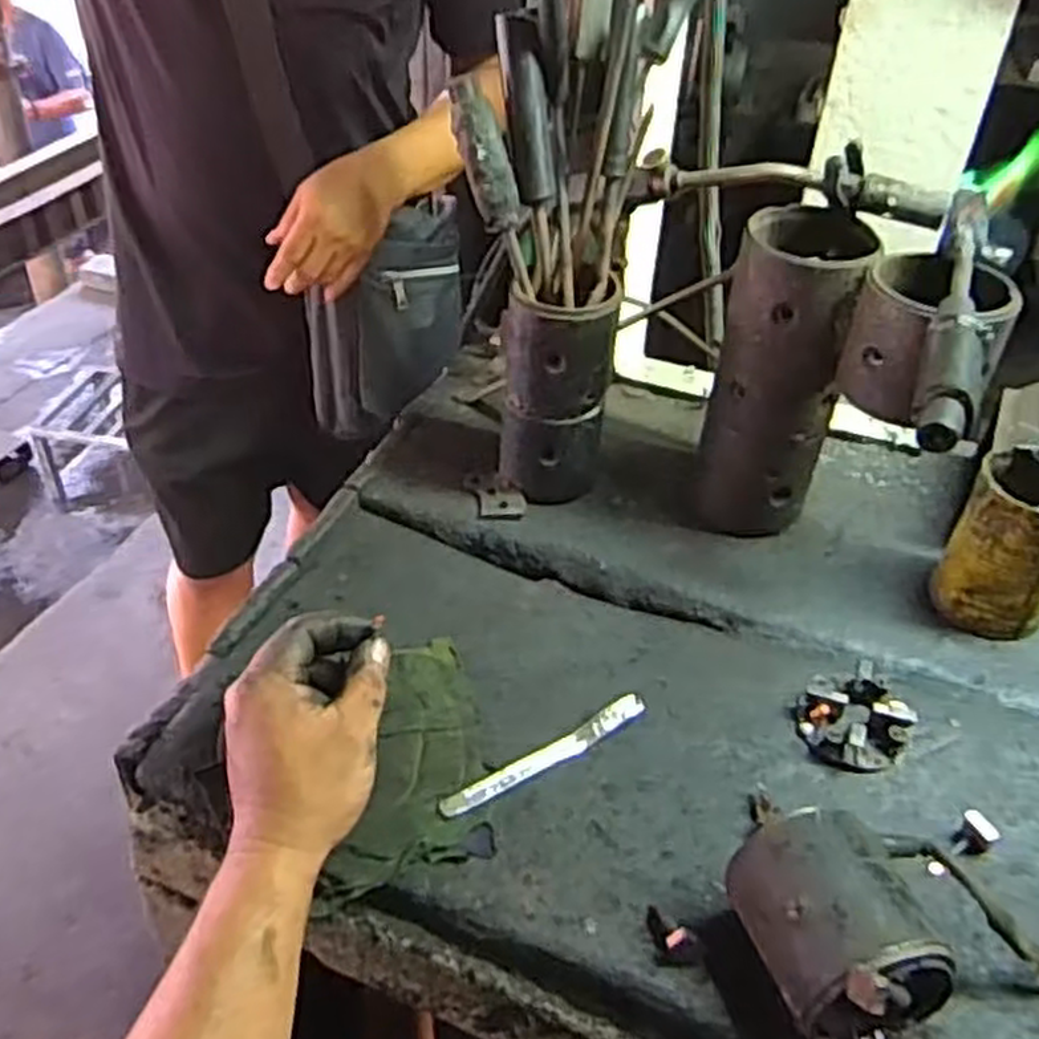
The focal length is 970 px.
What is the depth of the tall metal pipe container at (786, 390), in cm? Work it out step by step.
Edges: (822, 207), (724, 534)
Real size ≈ 24.9 cm
Apparent size = sqrt((822 - 724)^2 + (534 - 207)^2) = 341 px
Distance = focal length * real size / apparent size = 970 * 24.9 / 341 = 70.8 cm
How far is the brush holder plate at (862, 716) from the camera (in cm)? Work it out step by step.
Edges: (815, 679), (893, 765)
Real size ≈ 7.4 cm
Apparent size = sqrt((893 - 815)^2 + (765 - 679)^2) = 116 px
Distance = focal length * real size / apparent size = 970 * 7.4 / 116 = 61.9 cm
